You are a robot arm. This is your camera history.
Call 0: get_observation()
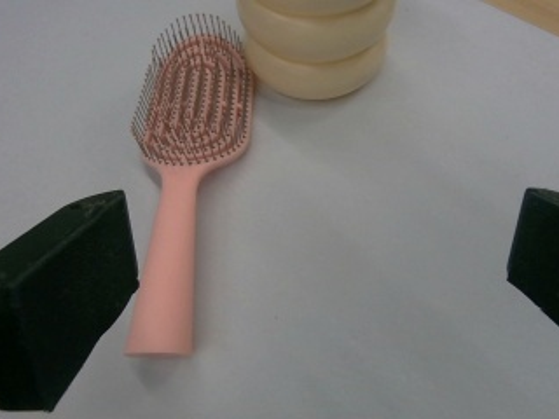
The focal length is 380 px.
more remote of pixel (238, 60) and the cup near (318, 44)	pixel (238, 60)
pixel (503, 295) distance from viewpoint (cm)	19.7
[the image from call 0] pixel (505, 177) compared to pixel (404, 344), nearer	pixel (404, 344)
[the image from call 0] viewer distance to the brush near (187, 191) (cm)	21.5
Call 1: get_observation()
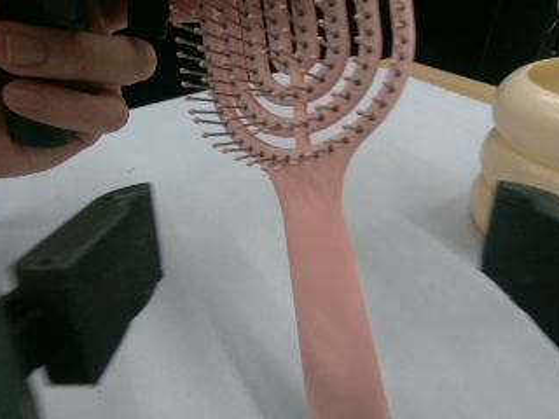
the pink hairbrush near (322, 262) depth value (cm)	12.9
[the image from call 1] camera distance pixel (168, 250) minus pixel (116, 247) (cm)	19.0
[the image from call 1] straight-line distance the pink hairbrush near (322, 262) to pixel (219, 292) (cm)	11.8
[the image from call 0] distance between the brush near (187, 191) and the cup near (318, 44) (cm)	11.6
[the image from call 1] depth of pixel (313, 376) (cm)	13.1
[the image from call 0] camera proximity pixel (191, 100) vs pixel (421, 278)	pixel (421, 278)
